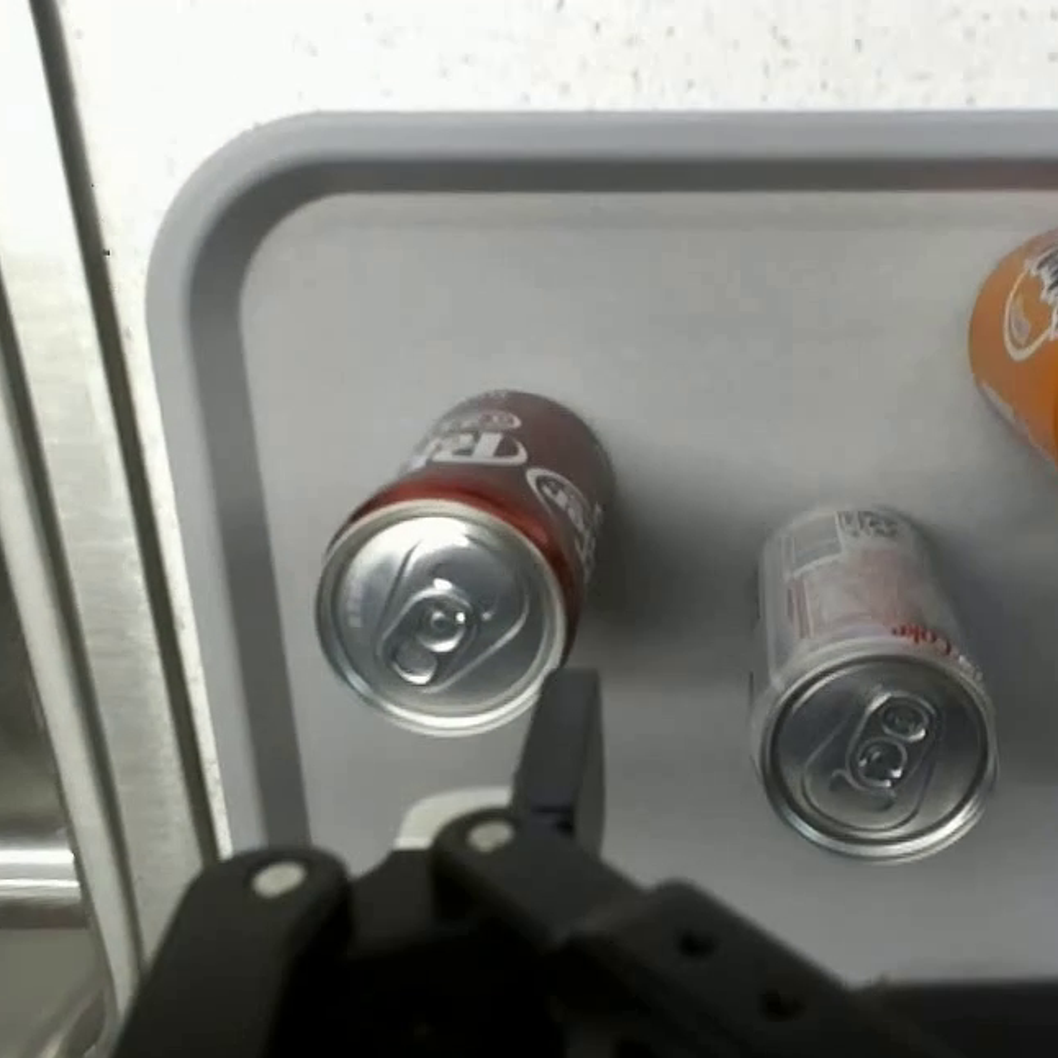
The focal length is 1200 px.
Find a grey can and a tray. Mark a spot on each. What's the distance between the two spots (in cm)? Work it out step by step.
Grey can: at (873, 709), depth ≈ 26.6 cm
Tray: at (698, 272), depth ≈ 33.1 cm
Offset across the image ≈ 12.1 cm
Depth offset = 33.1 - 26.6 = 6.5 cm
Distance = √(offset across the image² + depth offset²) = √(12.1² + 6.5²) = 13.7 cm
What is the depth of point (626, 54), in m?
0.312
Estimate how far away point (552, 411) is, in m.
0.333
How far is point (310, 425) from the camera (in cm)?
34.8
